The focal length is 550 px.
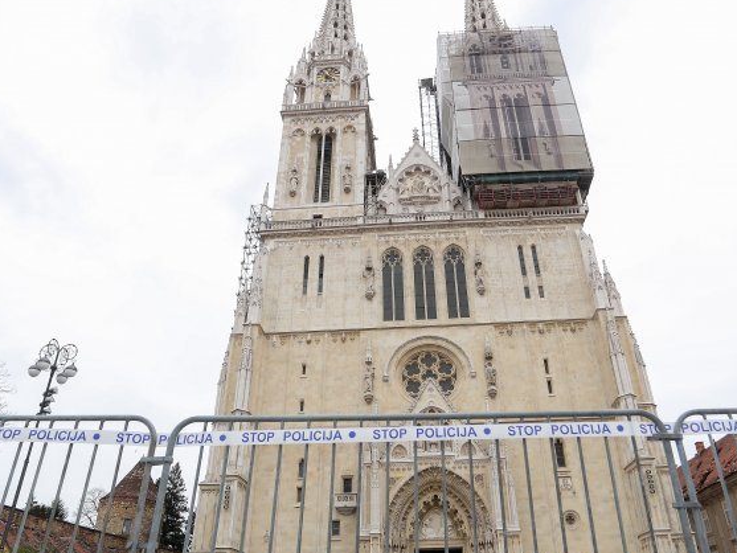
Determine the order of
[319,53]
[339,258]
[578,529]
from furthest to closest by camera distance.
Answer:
1. [319,53]
2. [339,258]
3. [578,529]

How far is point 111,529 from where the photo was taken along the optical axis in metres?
34.1

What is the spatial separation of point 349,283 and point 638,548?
50.0ft

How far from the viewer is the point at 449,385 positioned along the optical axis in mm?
22411

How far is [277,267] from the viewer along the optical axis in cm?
2551

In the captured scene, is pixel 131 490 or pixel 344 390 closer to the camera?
pixel 344 390

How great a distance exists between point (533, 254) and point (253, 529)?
16.4 metres

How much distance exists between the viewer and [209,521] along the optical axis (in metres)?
19.4

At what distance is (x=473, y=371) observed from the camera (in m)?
22.1

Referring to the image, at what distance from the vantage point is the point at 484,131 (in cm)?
2882

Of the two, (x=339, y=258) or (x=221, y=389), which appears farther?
(x=339, y=258)

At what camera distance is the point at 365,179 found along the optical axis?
30.5 meters

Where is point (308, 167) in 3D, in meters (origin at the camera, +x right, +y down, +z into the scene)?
(-3.10, -5.70, 29.49)

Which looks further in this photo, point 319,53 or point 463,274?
point 319,53

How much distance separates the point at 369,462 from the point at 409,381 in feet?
14.6

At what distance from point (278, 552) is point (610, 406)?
13128mm

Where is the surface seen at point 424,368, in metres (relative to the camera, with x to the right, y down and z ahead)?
(2.36, 3.90, 22.92)

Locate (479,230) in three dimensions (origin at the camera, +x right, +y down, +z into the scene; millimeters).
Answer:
(5229, -2111, 25728)

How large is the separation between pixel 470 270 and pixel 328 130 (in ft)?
39.1

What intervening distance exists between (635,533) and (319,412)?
12.2 metres

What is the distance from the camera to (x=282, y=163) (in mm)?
29429

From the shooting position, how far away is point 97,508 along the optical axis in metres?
38.6

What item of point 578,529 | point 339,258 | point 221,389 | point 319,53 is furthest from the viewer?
point 319,53
